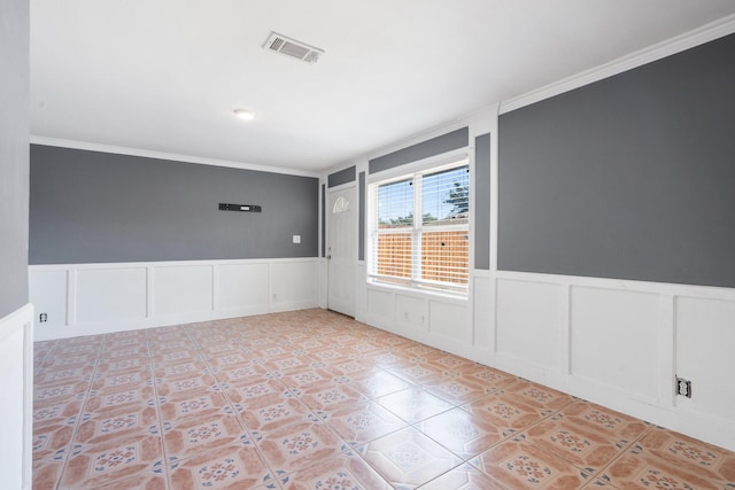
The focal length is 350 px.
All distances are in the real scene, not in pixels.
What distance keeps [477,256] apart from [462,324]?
771 mm

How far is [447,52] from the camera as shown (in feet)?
8.09

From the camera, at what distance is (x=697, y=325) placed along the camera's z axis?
224cm

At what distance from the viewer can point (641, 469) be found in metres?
1.92

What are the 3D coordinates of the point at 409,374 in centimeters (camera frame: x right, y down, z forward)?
(40, 123, 329)

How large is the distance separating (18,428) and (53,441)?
1118 mm

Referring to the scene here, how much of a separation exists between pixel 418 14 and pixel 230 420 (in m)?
2.94

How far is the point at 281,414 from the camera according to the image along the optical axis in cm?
252

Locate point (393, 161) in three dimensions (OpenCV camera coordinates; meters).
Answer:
(0.36, -1.16, 4.79)

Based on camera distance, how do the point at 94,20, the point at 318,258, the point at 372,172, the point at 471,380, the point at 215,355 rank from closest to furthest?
1. the point at 94,20
2. the point at 471,380
3. the point at 215,355
4. the point at 372,172
5. the point at 318,258

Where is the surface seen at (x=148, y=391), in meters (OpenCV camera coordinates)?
(-1.83, 1.23, 2.89)

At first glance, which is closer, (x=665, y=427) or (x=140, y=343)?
(x=665, y=427)

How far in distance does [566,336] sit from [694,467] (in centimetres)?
107

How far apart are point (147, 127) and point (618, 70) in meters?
4.73

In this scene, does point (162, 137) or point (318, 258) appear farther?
point (318, 258)

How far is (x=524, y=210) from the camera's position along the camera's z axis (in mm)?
3199

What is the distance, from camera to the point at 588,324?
109 inches

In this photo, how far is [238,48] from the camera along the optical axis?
7.98ft

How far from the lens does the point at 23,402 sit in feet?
4.69

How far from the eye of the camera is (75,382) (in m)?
3.07

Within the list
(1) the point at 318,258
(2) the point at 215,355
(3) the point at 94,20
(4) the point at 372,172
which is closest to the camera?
(3) the point at 94,20

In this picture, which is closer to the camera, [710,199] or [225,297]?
[710,199]

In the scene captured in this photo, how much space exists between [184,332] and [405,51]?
450 centimetres
